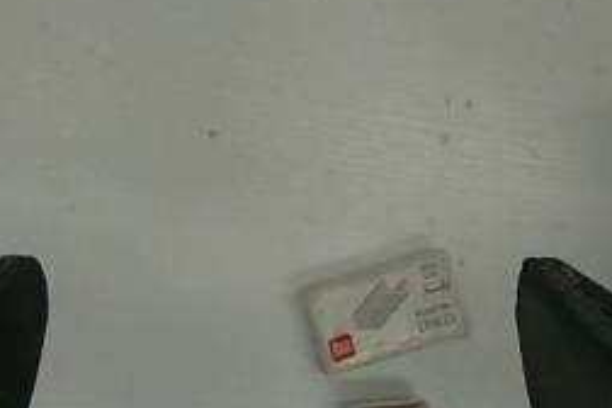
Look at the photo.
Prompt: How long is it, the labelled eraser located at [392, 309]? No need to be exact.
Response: 2 inches

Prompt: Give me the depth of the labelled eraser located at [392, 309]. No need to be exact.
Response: 13 inches

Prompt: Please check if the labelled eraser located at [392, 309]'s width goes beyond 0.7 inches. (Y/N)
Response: Y

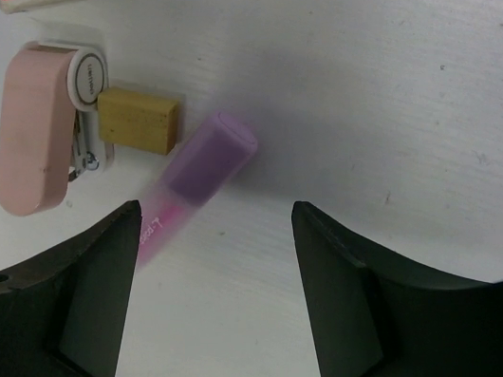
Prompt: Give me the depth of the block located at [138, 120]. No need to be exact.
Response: 6 inches

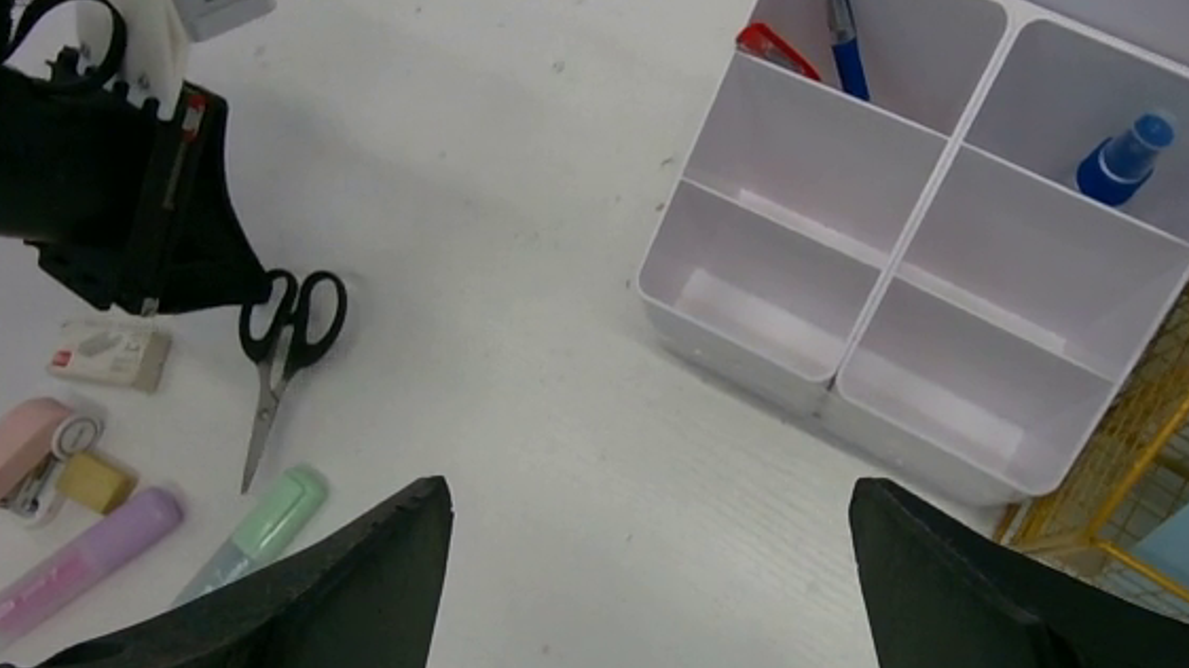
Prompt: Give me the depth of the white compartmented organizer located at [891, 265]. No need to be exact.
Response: 13 inches

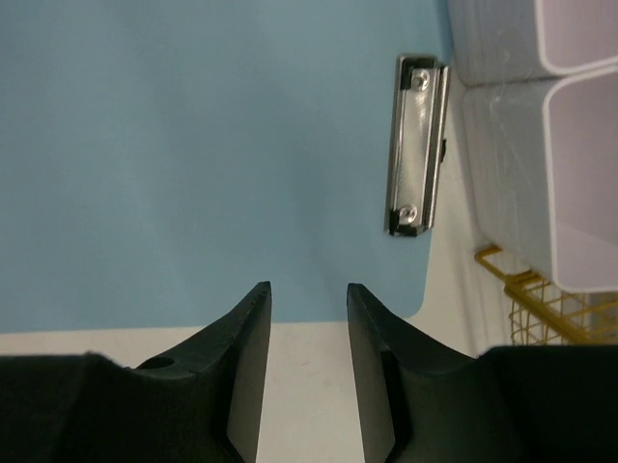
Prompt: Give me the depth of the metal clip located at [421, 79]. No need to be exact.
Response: 8 inches

